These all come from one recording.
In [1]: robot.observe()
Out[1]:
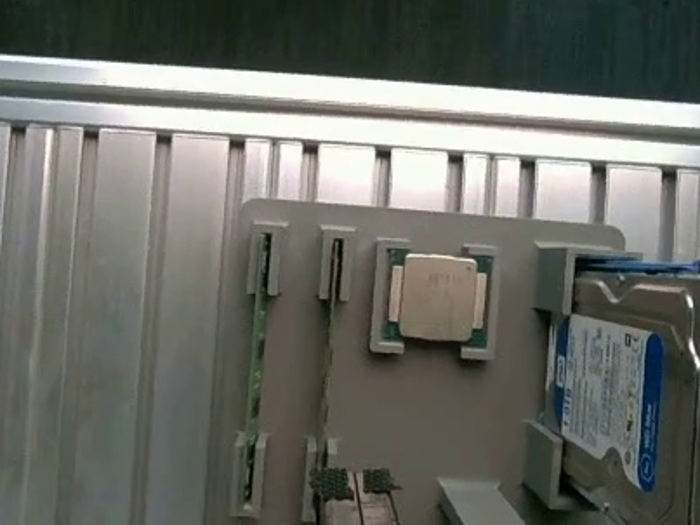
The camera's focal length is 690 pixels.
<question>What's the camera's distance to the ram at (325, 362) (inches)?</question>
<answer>14.2 in.</answer>
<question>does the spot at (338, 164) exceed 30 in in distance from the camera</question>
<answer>No.</answer>
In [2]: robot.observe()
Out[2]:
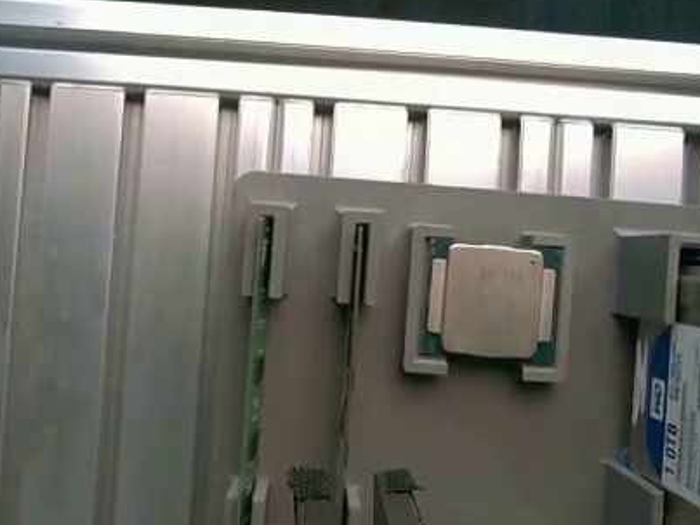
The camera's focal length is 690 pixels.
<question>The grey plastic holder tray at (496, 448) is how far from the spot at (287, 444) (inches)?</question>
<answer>3.3 in.</answer>
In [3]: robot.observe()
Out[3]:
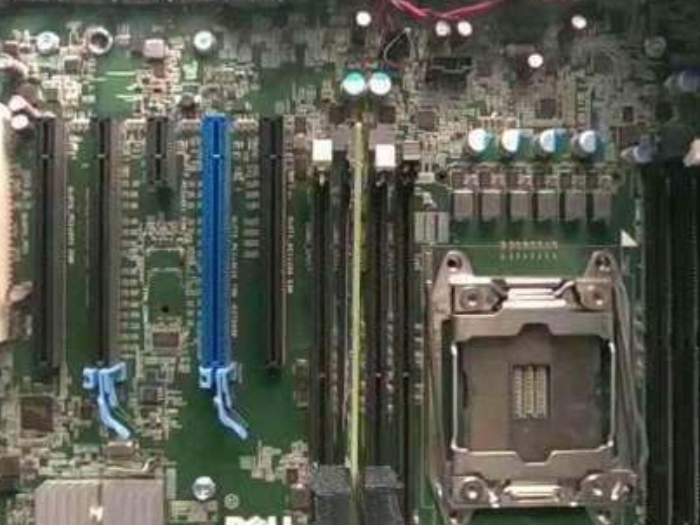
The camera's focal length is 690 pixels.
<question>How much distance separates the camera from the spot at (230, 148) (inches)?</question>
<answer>9.9 in.</answer>
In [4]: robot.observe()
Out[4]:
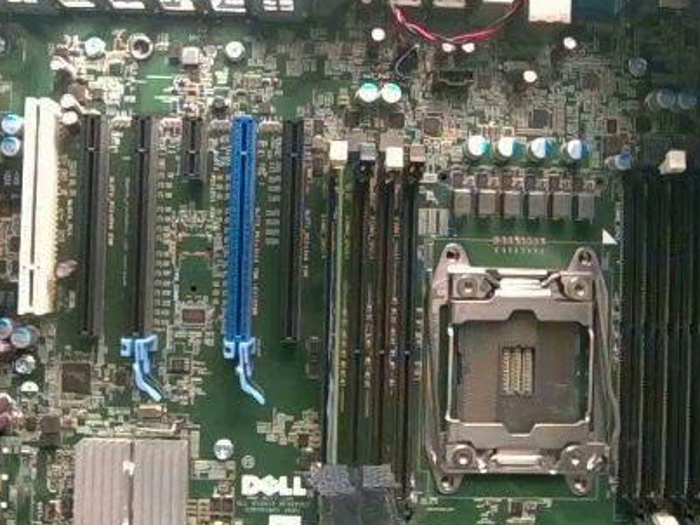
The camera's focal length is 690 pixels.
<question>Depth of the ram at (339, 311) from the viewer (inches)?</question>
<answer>11.2 in.</answer>
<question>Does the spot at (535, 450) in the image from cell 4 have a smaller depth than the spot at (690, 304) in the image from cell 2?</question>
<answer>No.</answer>
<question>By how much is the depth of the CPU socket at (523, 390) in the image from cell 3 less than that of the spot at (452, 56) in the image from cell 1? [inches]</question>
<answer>38.6 in.</answer>
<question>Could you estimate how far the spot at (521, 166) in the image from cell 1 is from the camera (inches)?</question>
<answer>15.0 in.</answer>
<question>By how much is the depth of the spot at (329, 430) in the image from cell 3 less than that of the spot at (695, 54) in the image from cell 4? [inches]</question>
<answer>1.6 in.</answer>
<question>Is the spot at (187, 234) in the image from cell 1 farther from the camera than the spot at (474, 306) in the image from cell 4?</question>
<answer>Yes.</answer>
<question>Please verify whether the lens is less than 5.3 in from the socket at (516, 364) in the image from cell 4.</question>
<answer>No.</answer>
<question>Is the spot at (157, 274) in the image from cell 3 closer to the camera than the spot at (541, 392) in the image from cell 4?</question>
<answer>Yes.</answer>
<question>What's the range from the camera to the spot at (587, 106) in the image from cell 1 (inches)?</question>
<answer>15.0 in.</answer>
